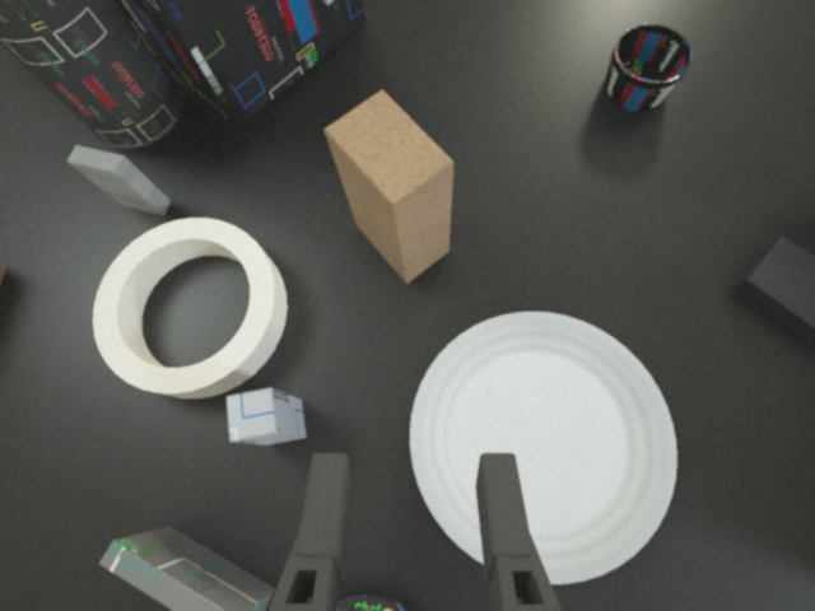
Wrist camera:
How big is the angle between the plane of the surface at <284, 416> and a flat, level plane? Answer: 90 deg
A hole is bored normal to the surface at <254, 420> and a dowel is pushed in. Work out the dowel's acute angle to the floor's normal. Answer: 0 deg
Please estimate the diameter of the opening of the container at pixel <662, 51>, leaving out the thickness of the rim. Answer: 4.3 cm
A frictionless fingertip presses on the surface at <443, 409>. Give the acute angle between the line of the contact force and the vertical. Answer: 24 deg
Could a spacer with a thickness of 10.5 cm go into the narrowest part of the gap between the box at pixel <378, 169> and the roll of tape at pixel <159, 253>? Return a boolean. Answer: false
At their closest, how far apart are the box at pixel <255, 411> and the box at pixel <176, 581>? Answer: 5.8 cm
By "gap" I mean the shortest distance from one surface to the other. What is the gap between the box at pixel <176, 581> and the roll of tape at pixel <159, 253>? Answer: 6.7 cm
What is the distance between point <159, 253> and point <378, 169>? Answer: 15.8 cm
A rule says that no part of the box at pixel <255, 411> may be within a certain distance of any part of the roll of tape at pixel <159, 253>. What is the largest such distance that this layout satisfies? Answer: 2.0 cm
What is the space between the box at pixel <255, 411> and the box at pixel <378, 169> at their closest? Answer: 9.0 cm
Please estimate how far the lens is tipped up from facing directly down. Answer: 18 deg
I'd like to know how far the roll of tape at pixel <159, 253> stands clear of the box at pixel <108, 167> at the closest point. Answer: 2.3 cm
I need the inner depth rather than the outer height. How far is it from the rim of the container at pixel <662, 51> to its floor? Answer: 2.6 cm
